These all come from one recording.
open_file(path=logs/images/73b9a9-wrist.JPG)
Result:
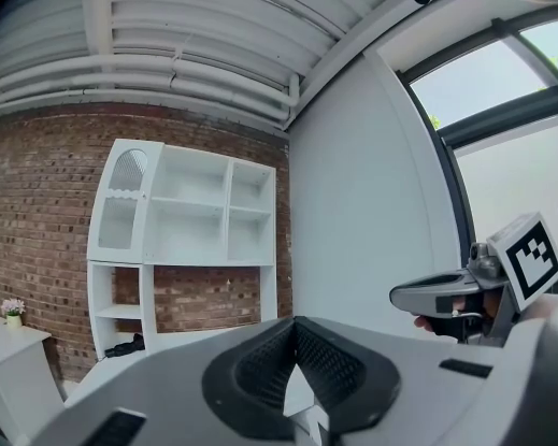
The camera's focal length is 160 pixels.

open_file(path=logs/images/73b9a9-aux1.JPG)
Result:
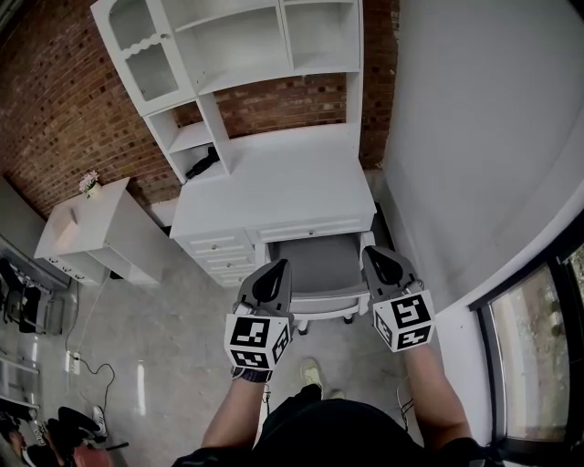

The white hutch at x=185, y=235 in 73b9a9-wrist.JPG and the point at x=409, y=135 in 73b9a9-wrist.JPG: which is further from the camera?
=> the white hutch at x=185, y=235 in 73b9a9-wrist.JPG
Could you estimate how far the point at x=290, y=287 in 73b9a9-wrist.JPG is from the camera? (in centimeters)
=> about 129.6 centimeters
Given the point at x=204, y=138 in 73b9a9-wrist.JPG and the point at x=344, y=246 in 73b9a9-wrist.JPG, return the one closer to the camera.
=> the point at x=344, y=246 in 73b9a9-wrist.JPG
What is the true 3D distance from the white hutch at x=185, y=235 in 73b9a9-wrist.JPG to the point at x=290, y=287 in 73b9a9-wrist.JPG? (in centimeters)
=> about 90.1 centimeters
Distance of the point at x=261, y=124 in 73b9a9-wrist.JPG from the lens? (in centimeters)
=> about 145.6 centimeters
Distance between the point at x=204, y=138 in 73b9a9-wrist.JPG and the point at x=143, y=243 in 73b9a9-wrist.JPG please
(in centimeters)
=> about 99.1 centimeters
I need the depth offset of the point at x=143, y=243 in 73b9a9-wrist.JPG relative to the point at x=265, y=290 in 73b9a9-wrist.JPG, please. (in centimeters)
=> about -40.5 centimeters
